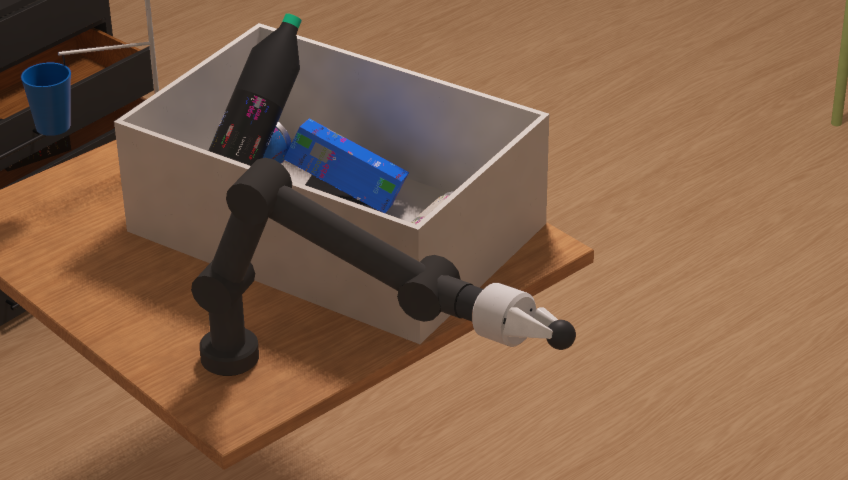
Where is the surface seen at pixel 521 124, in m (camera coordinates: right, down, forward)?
(0.163, -0.193, 3.311)

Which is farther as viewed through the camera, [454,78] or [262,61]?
[454,78]

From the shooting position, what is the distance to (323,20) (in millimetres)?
5647

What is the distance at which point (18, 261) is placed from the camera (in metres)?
3.329

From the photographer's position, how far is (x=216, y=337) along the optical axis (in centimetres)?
305.0

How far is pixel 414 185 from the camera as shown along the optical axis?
3.502m

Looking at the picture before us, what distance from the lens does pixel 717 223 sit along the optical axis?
477.8 cm

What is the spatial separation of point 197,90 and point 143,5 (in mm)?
2377

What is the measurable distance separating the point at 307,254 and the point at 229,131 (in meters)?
0.257

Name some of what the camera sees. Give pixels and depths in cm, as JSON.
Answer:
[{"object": "cup", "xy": [49, 97], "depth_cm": 329.9}, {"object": "box", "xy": [346, 165], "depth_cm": 337.6}]

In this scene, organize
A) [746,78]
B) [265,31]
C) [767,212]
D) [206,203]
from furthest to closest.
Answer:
[746,78] > [767,212] > [265,31] > [206,203]

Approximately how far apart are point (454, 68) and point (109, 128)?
1147mm

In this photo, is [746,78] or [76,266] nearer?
[76,266]

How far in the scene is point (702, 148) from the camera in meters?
5.059

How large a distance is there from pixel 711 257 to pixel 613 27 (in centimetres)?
114.0

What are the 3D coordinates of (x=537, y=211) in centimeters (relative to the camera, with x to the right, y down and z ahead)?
(19.3, -4.8, 335.7)

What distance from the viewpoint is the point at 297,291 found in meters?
3.230

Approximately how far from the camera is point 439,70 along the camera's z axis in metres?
5.404
